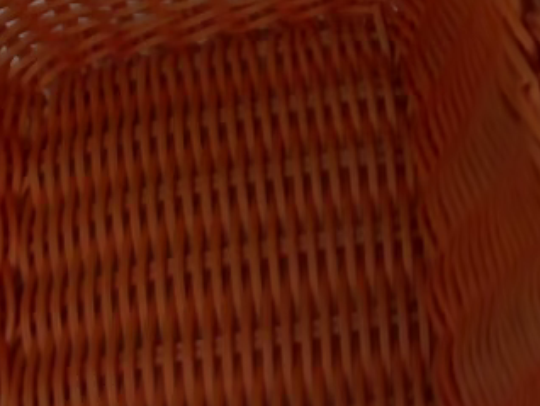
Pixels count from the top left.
- Taking depth into account, what's the distance between the point at column 146, row 245 and the orange basket at column 185, row 259?
- ~1.4 cm
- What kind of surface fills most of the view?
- Woven wicker
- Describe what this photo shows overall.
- The photo is a close view of the inside of a reddish-brown wicker basket. Its woven strands fill nearly the whole picture, with a side wall rising on the right and another along the top. The image is dim and slightly blurry.
- depth of the orange basket at column 185, row 259
- ~32.8 cm
- What's the z-distance of the point at column 119, row 337 from the camera?
- ~32.6 cm
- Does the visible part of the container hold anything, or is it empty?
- The visible part of the container is empty.
- How far from the camera would you say the point at column 163, row 31 is?
- ~35.4 cm
